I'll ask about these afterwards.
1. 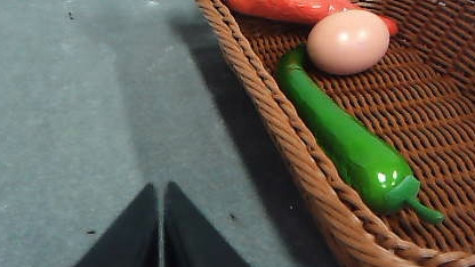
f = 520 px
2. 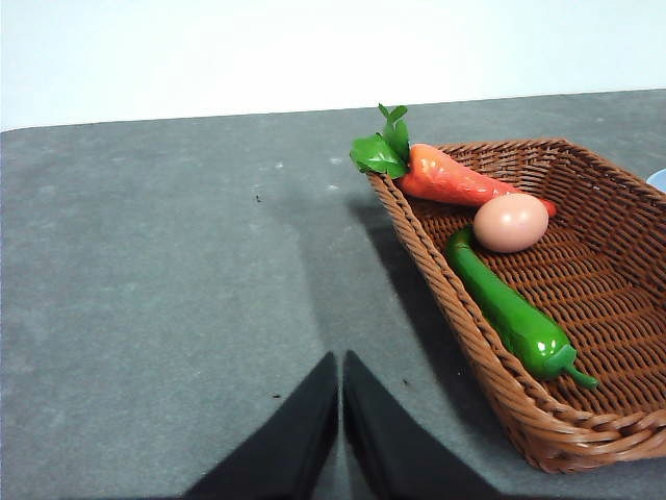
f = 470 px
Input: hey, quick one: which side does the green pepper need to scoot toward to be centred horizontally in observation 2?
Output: left
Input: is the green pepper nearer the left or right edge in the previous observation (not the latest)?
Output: right
